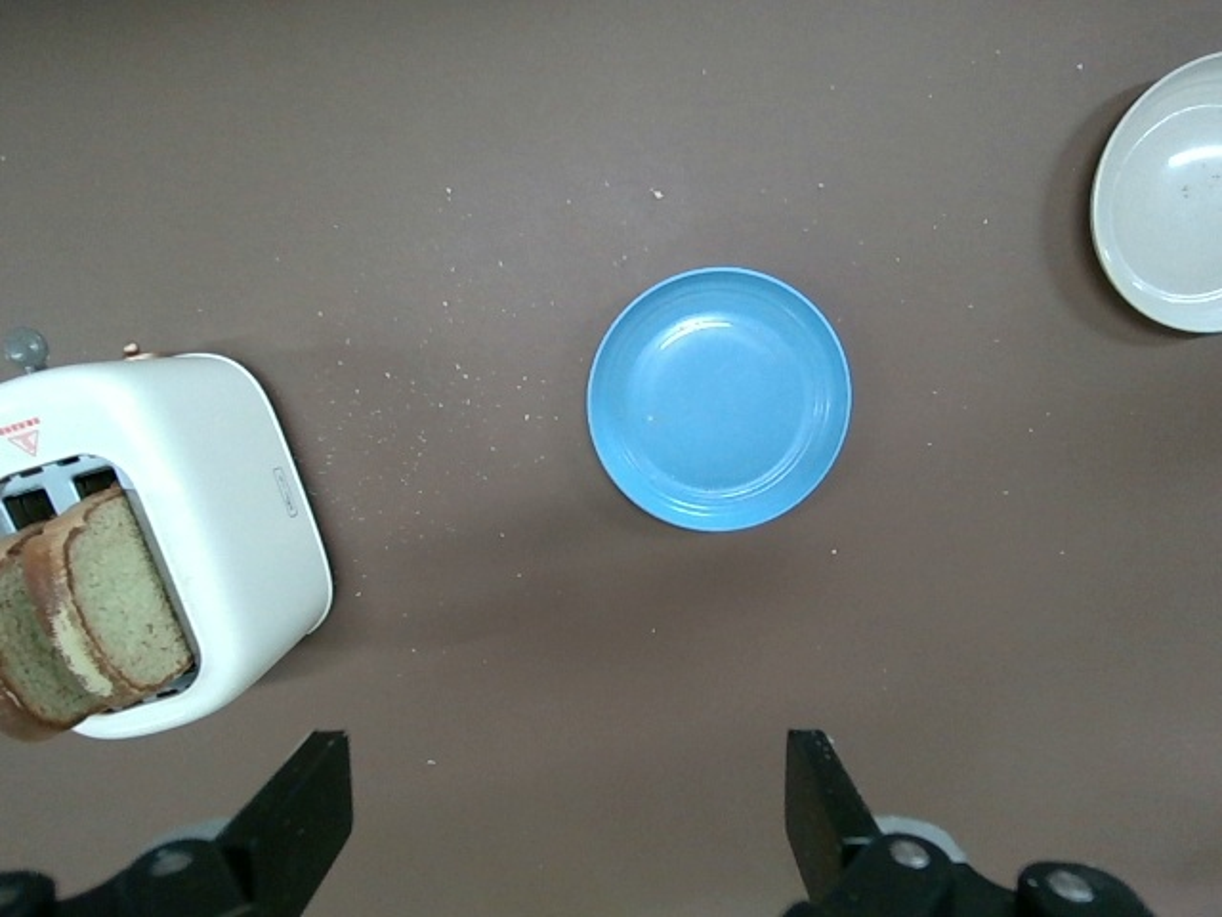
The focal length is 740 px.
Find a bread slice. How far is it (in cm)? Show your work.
Position in the image: (96, 583)
Endpoints: (65, 515), (142, 698)
Span in pixels = √((142 - 65)² + (698 - 515)²) = 199 px
Real span ≈ 10.3 cm
Distance from the camera = focal length × real span / span in pixels = 740 × 10.3 / 199 = 38.3 cm
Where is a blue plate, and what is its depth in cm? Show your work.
Position in the image: (718, 400)
Endpoints: (719, 268), (719, 530)
Span in pixels = 530 - 268 = 262 px
Real span ≈ 19.6 cm
Distance from the camera = focal length × real span / span in pixels = 740 × 19.6 / 262 = 55.4 cm
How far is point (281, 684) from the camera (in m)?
0.607
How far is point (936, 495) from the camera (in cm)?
59.5
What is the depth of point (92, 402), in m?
0.407
